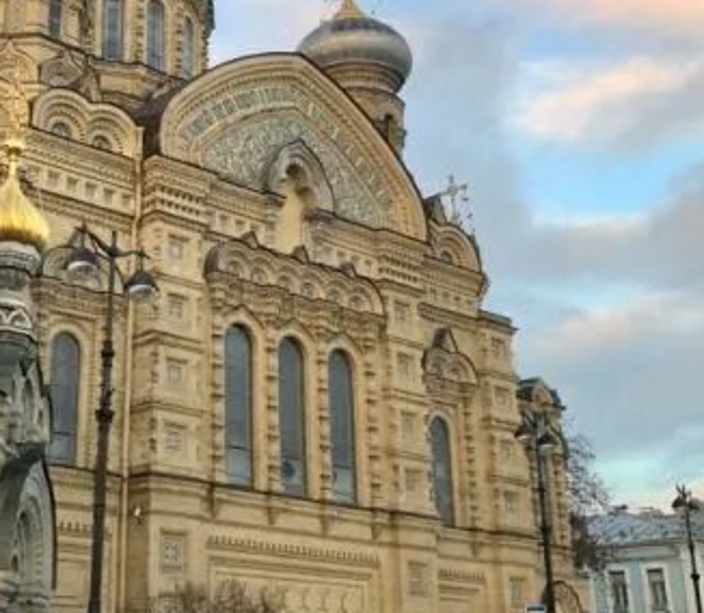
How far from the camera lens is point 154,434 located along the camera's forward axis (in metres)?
25.2

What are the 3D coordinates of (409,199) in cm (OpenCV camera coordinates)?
(147, -275, 3330)

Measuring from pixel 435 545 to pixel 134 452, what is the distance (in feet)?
27.6

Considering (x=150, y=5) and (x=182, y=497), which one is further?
(x=150, y=5)

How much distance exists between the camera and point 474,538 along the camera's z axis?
32.5m

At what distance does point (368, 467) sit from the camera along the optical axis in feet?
98.4

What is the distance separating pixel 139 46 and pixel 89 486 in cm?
1477

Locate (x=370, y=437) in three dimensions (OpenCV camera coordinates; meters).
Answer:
(0.41, 2.98, 30.22)

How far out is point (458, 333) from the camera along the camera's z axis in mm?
34215

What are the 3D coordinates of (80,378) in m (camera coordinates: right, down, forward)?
(-5.31, 1.42, 25.28)

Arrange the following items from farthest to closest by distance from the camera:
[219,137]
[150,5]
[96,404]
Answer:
1. [150,5]
2. [219,137]
3. [96,404]

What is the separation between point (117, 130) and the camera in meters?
27.4

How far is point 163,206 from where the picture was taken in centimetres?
2692

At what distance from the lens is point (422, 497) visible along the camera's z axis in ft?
100

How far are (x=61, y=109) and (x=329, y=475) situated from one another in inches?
390

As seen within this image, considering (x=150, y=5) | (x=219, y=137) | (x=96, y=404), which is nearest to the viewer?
(x=96, y=404)

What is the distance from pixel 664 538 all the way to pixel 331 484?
3239 centimetres

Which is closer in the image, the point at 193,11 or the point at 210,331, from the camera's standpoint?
the point at 210,331

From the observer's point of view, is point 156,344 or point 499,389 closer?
point 156,344

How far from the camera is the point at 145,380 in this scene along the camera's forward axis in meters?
25.6

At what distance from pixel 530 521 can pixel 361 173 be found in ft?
32.7

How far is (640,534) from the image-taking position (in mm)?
59973

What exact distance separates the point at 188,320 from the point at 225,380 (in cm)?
164
